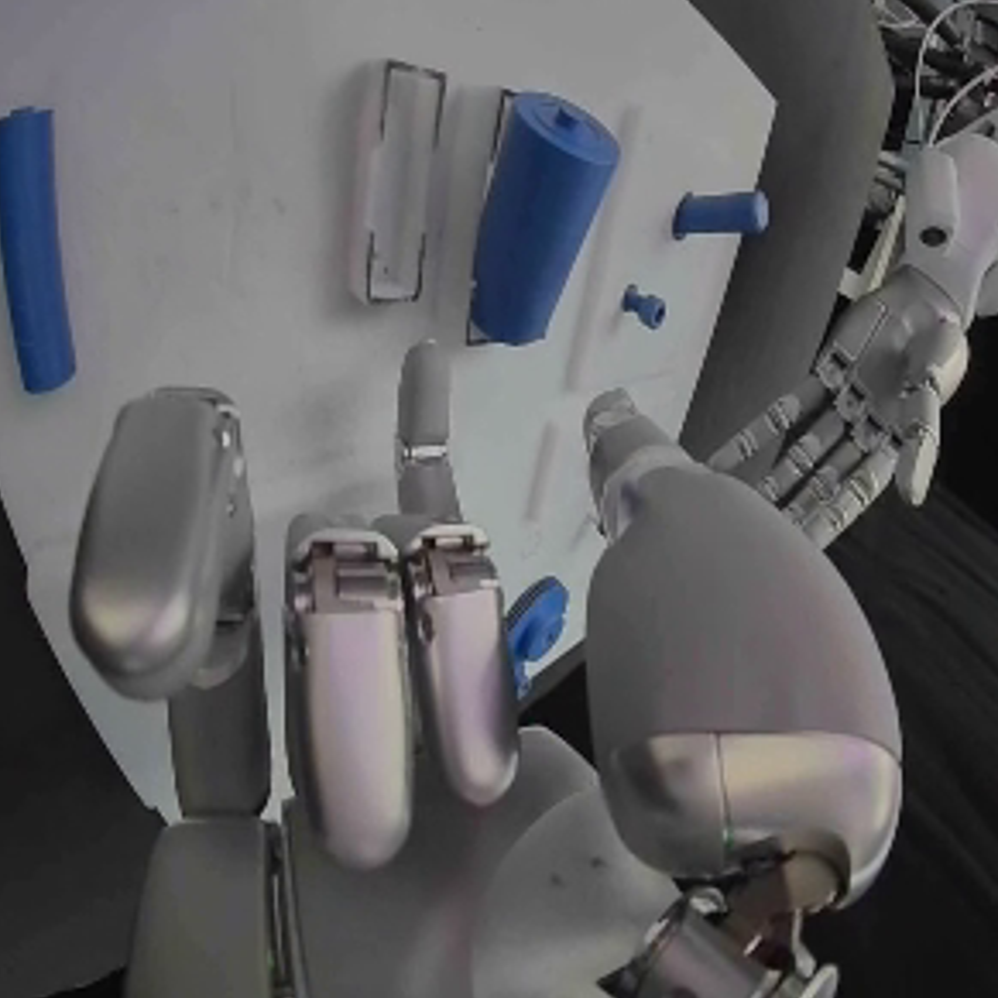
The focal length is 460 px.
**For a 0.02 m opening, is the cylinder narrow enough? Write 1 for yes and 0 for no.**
0

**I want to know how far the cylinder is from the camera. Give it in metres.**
0.123 m

